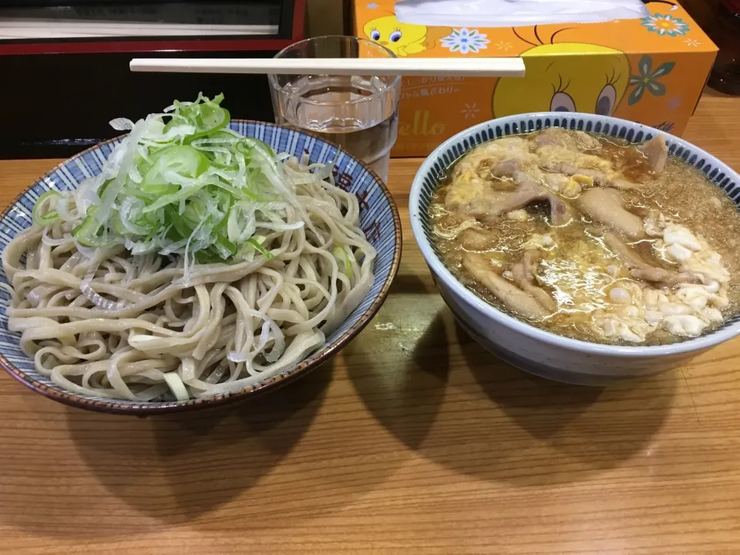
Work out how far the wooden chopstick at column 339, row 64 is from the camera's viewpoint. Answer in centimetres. About 36.5 centimetres
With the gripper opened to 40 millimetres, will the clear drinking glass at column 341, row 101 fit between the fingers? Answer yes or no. No
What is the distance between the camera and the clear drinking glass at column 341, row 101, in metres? About 0.437 metres
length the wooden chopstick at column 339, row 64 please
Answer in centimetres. About 19.7 centimetres
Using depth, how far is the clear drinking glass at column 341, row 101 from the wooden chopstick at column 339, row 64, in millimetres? About 72 millimetres
